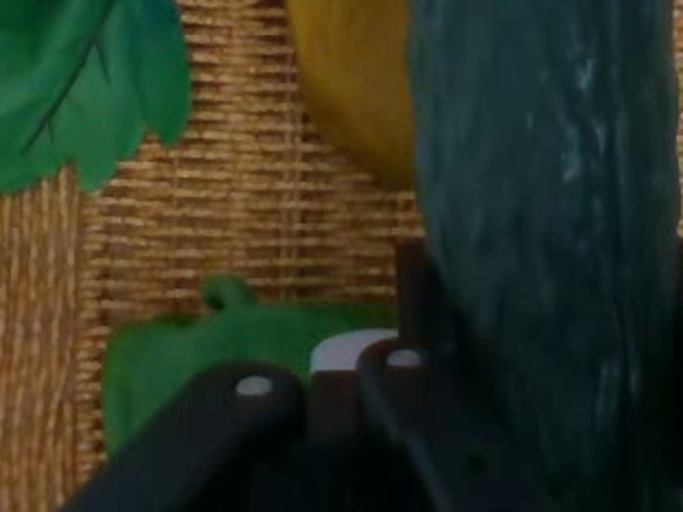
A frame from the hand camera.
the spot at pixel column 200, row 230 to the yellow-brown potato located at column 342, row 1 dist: 7.9 cm
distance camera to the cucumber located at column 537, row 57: 15.1 cm
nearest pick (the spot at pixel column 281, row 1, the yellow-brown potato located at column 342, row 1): The yellow-brown potato located at column 342, row 1
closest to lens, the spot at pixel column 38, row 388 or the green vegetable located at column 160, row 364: The green vegetable located at column 160, row 364
